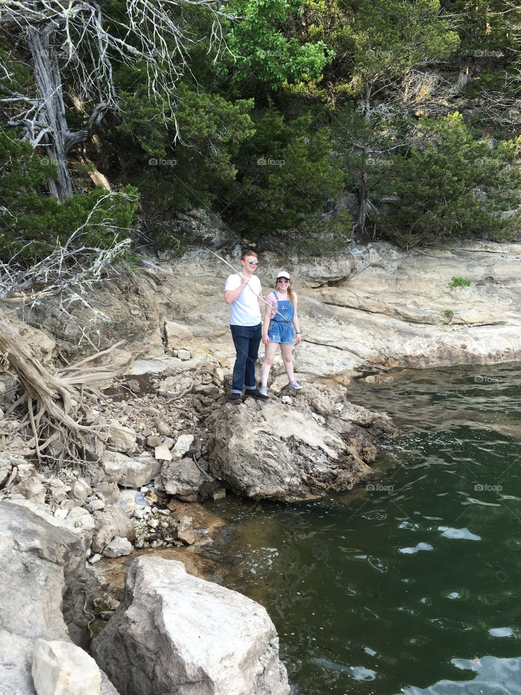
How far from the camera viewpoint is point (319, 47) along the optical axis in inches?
435

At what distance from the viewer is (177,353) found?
9.27 metres

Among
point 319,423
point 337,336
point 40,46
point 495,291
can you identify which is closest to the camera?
point 319,423

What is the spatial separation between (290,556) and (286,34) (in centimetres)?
1282

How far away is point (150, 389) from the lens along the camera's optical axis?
7605mm

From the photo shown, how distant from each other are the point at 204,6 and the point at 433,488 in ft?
27.6

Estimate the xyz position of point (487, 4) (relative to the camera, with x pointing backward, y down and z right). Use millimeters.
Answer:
(-14758, -10330, 6835)

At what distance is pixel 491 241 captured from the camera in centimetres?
1421

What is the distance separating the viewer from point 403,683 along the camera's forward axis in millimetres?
3273

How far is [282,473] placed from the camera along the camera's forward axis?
578 cm

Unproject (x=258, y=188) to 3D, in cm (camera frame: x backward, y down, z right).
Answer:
(-1134, -367, -6)

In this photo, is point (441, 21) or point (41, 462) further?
point (441, 21)

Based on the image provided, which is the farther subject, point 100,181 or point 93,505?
point 100,181

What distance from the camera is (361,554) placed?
4613 mm

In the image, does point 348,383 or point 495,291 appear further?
point 495,291

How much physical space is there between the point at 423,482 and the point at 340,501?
1060mm

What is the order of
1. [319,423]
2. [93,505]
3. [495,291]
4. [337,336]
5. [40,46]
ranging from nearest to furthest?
[93,505] < [319,423] < [40,46] < [337,336] < [495,291]

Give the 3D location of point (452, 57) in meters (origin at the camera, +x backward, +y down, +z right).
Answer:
(-16.83, -9.95, 6.60)

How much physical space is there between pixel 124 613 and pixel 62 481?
2.62 meters

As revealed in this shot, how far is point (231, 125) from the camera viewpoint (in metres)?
9.42

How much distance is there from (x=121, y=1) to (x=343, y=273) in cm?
768

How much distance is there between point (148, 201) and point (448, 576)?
9.71m

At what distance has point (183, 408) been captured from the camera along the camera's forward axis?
7.14m
